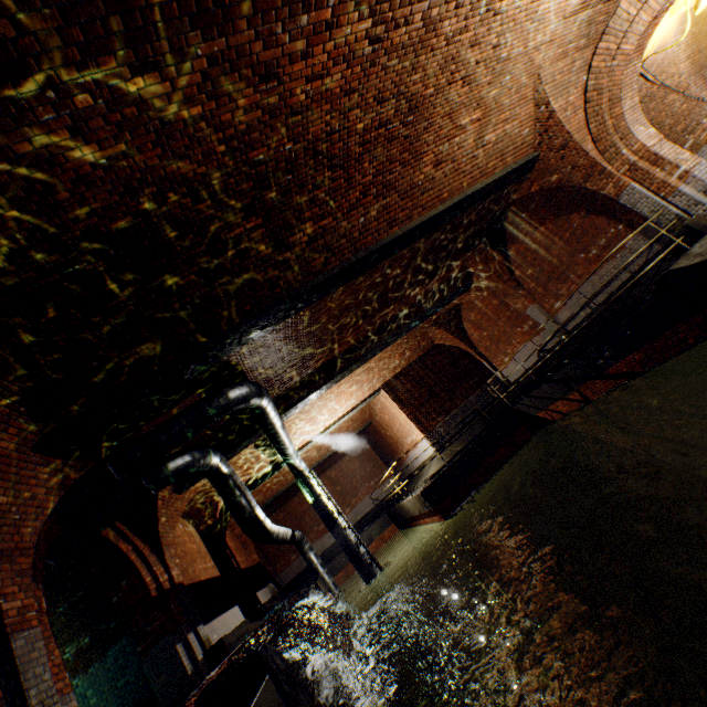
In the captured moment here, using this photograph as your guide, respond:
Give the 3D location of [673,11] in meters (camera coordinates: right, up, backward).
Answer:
(7.79, 8.33, -8.61)

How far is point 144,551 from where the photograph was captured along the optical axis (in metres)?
8.40

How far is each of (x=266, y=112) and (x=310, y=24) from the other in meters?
0.97

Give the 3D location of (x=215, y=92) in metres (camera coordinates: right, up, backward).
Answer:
(-1.43, 2.73, -3.69)

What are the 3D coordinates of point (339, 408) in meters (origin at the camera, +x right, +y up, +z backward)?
(-0.60, -2.38, -15.38)

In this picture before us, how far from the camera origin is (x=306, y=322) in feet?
27.4

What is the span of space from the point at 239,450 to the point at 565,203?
11.9 meters

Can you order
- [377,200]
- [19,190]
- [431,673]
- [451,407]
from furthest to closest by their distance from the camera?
1. [451,407]
2. [431,673]
3. [377,200]
4. [19,190]

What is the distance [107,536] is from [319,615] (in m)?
5.97

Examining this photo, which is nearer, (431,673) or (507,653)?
(507,653)

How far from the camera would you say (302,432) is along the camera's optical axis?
14.6m

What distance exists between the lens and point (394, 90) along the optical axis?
17.2ft

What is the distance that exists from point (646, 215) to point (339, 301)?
7846 mm

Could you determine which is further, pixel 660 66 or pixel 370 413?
pixel 370 413

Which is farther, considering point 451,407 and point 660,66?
point 451,407

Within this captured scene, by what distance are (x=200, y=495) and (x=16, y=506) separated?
26.6 feet

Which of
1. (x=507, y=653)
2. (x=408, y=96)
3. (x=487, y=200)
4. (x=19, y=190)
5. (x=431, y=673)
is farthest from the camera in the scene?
(x=431, y=673)

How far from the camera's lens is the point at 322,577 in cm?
1677

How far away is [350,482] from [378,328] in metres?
15.8

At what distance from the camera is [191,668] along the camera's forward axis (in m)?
7.54

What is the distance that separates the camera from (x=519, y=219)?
11.7 m

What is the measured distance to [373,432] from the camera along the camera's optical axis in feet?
72.7

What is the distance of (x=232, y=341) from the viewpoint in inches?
250
